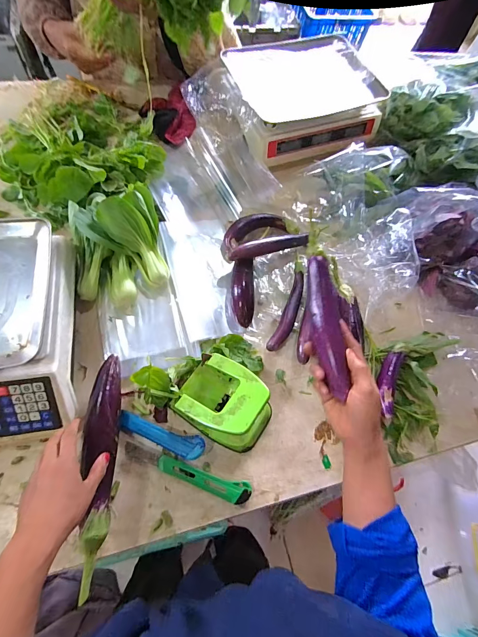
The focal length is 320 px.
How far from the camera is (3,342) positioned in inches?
16.56

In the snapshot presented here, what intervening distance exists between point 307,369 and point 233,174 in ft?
1.464

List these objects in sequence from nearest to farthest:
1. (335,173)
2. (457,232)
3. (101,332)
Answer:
(101,332) < (457,232) < (335,173)

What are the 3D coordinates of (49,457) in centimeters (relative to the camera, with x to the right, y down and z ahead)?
(-22.1, 16.1, 37.2)

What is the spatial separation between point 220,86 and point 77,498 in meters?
0.795

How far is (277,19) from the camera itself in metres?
1.918

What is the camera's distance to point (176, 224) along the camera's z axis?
0.639 metres

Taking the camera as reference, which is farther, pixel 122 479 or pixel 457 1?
pixel 457 1

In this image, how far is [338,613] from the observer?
1.101ft

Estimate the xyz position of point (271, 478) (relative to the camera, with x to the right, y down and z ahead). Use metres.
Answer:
(0.052, 0.252, 0.503)

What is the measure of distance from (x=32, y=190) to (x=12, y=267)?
273 millimetres

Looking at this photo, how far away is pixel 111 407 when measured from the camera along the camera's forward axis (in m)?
0.465

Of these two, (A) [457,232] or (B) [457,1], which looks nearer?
(A) [457,232]

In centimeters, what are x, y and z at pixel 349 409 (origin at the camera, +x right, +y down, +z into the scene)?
(18.0, 14.9, 52.4)

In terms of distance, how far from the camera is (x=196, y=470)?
1.577 ft

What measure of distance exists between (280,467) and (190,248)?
42.4 cm

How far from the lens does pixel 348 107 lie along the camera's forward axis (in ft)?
2.385

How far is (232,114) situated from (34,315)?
561mm

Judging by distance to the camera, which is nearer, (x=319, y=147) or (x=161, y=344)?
(x=161, y=344)

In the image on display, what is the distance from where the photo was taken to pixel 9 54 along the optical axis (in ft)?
5.374

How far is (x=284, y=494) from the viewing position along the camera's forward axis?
495 mm

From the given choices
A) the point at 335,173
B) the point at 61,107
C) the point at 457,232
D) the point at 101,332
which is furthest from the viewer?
the point at 61,107

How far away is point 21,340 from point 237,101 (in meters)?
0.611
